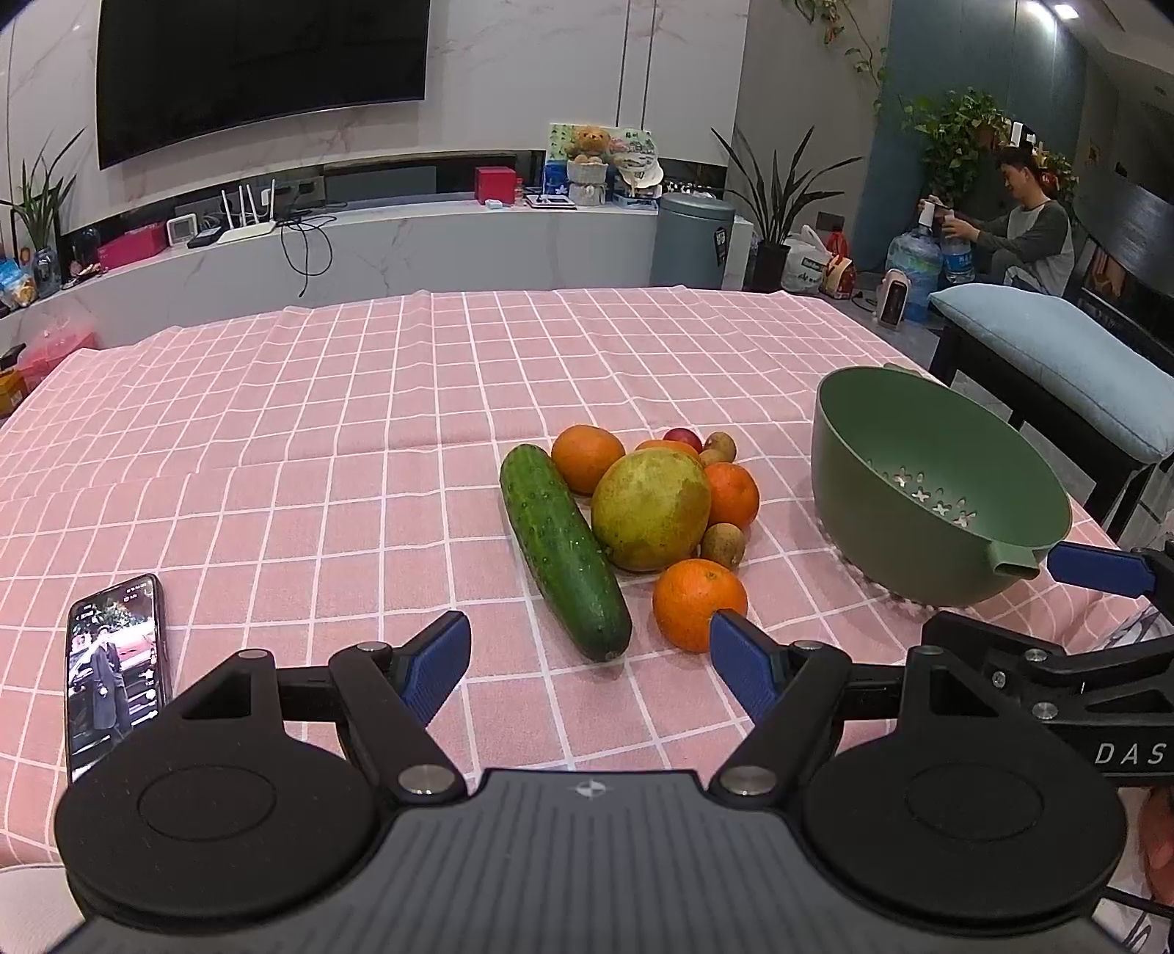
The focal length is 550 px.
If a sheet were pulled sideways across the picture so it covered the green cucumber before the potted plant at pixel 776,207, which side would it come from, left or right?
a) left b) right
a)
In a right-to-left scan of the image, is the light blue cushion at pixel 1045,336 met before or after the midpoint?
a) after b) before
b)
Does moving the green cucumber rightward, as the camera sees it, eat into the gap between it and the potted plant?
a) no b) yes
b)
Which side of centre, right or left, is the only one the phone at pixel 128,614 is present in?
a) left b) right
a)
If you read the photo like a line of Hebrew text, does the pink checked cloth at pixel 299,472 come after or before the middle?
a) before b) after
b)
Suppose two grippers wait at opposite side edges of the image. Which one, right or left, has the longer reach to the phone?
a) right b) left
a)
